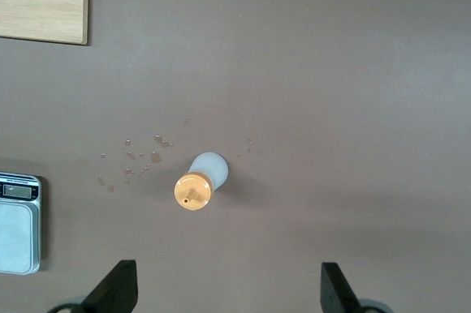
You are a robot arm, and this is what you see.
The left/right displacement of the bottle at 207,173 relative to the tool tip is 6 centimetres left.
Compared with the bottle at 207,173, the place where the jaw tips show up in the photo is lower.
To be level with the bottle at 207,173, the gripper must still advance 32 centimetres.
